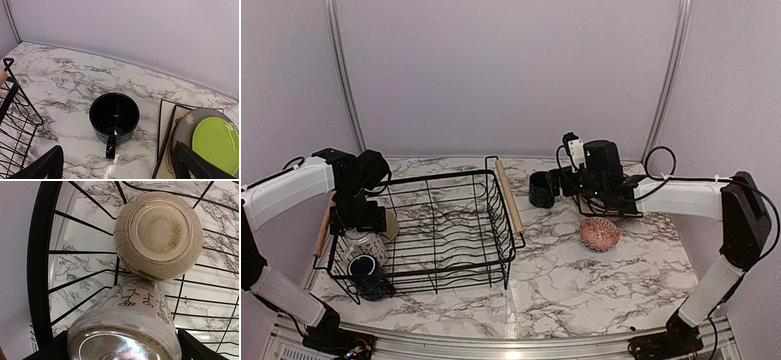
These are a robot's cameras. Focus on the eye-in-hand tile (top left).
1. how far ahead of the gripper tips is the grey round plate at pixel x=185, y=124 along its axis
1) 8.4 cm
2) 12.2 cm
2
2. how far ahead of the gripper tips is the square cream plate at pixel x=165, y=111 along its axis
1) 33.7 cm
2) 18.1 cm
2
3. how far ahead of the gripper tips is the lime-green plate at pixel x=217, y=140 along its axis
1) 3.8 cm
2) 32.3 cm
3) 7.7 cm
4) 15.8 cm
3
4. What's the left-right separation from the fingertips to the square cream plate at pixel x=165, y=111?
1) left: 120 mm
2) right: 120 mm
2
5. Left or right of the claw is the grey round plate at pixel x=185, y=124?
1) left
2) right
2
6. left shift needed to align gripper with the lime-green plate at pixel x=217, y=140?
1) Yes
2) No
2
